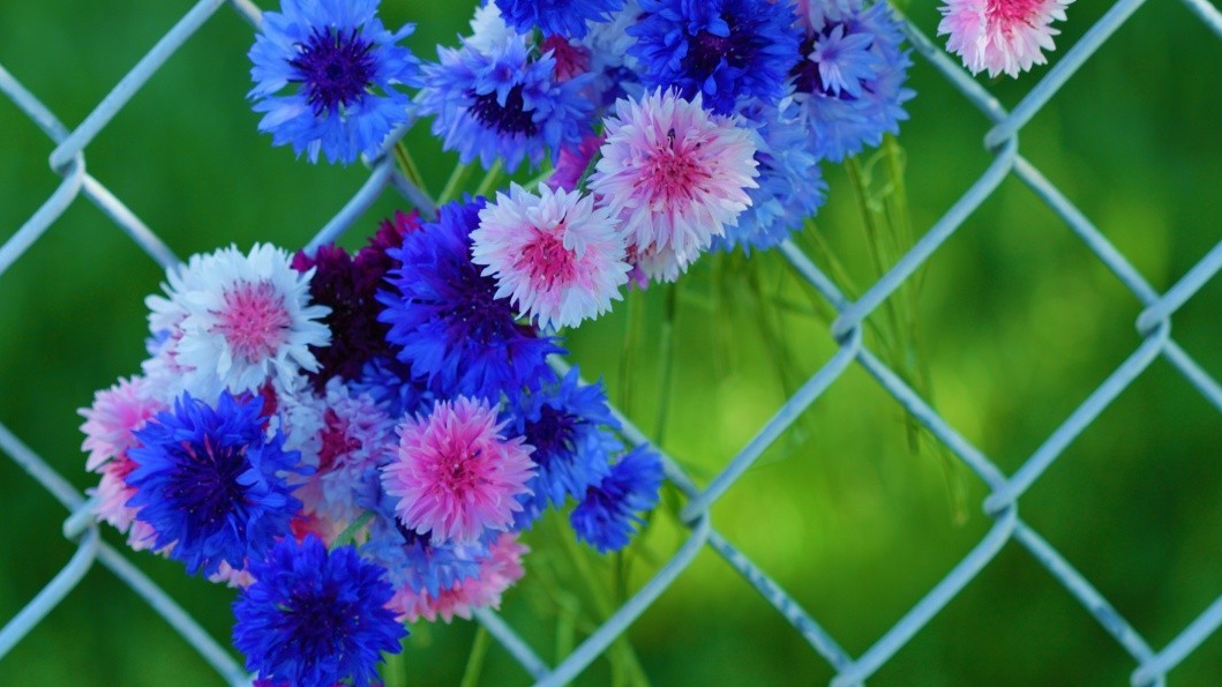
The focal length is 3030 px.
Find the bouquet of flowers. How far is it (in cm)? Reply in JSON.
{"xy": [589, 202], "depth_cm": 66.9}
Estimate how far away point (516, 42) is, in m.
0.676
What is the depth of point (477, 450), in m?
0.679
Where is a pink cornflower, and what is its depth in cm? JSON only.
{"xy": [673, 178], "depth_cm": 66.8}
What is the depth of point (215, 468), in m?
0.672
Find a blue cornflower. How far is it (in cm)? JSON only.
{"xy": [458, 313], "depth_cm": 67.5}
